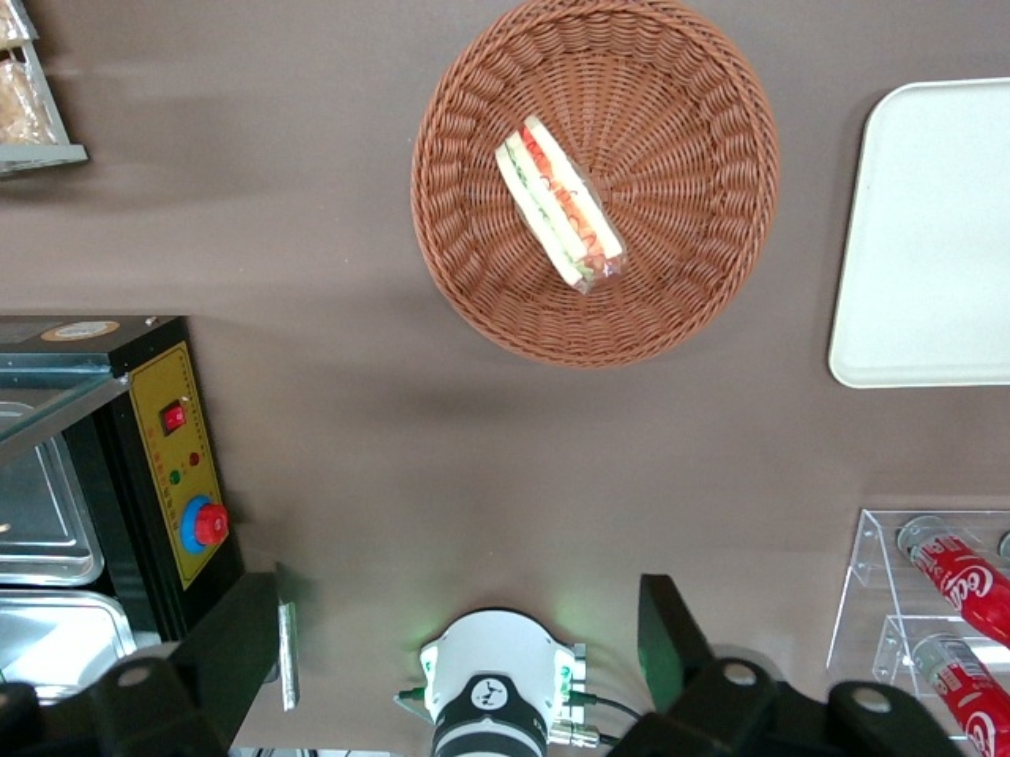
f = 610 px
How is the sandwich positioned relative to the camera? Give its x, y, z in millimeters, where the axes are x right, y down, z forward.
(35, -140, 462)
